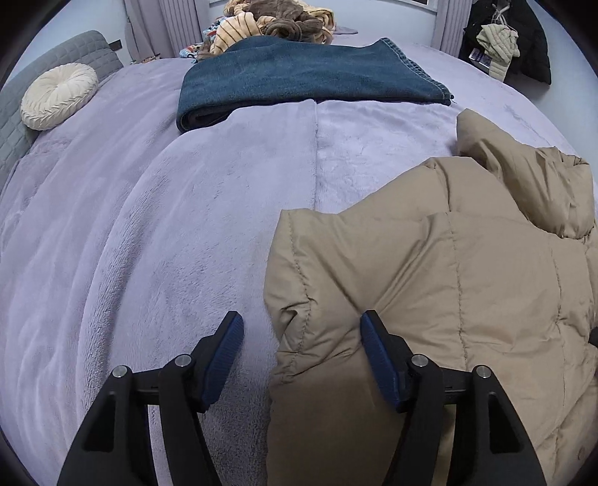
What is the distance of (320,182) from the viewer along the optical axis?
7.02 inches

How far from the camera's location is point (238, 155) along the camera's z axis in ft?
0.589

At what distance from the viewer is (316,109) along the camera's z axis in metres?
0.234

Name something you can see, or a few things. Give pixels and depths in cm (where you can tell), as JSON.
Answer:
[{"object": "grey headboard", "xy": [86, 49]}, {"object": "tan puffer jacket", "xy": [448, 283], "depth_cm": 9.6}, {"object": "folded dark blue blanket", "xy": [299, 78], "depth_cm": 25.0}, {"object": "round cream cushion", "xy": [58, 95]}, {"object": "lilac bed cover", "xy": [149, 232], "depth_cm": 13.8}]

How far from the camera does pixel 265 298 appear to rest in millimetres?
104

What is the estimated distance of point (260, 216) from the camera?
152 mm

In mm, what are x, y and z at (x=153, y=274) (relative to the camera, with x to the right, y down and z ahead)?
(-93, 12, 124)

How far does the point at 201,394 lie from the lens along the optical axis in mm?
60

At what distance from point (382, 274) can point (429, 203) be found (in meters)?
0.063

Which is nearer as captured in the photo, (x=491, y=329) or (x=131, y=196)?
(x=491, y=329)

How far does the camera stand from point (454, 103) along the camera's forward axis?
11.06 inches

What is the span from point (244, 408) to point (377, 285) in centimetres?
8.9

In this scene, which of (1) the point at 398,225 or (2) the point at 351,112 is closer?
(1) the point at 398,225

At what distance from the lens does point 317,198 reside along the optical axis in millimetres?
169

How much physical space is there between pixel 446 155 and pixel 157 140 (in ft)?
1.067

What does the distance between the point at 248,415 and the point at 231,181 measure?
15.5 cm

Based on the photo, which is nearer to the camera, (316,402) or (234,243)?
(316,402)

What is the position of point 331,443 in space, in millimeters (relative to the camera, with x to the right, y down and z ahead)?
(12, 74, 68)
